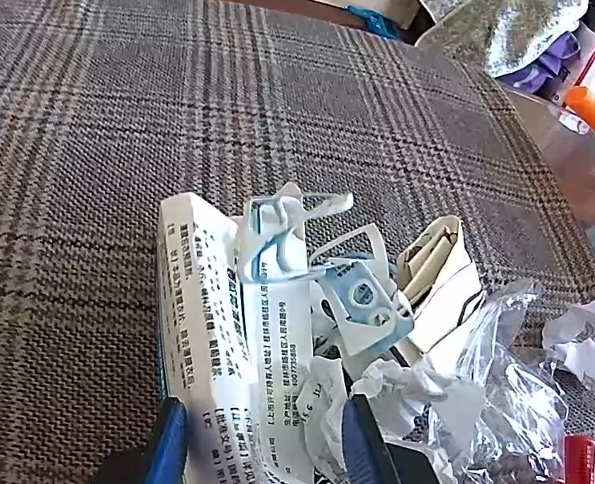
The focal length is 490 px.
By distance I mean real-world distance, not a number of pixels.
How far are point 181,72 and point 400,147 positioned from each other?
0.479 feet

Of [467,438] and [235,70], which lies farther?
[235,70]

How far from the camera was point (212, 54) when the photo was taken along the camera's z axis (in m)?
0.312

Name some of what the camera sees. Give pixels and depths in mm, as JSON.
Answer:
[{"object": "torn carton", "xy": [220, 411], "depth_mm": 114}]

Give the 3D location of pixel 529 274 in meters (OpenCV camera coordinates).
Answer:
(0.144, 0.018, 0.282)

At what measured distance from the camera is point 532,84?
4.343 feet

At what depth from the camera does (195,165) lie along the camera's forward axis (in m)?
0.244

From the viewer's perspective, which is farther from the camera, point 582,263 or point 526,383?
point 582,263

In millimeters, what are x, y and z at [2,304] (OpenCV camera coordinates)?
(-116, 23, 168)

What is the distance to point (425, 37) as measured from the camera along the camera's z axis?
1344mm

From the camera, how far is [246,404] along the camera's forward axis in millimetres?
120

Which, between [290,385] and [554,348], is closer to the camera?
[290,385]

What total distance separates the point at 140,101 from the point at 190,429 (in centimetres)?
20.4

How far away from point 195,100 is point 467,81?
0.263 m

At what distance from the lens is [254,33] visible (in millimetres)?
344

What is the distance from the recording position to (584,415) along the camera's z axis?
0.229 meters

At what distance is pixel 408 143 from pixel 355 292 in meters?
0.186

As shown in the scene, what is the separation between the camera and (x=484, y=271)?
10.54 inches
